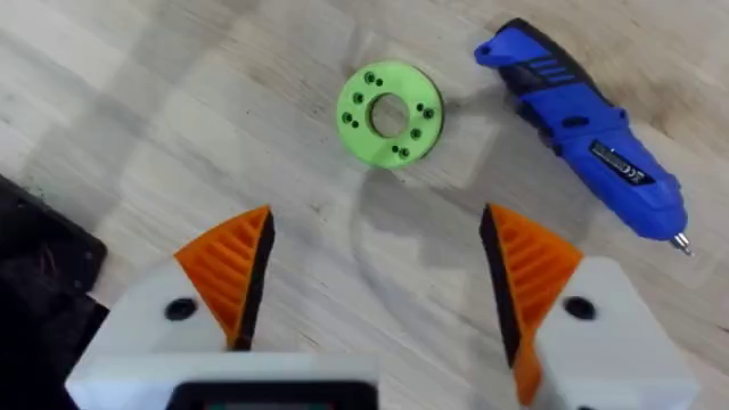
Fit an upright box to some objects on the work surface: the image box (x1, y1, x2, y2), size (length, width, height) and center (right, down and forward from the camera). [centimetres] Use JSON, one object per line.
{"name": "green ring disc", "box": [336, 62, 443, 169], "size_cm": [8.8, 8.5, 2.2], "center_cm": [2.2, -7.7, 35.7]}

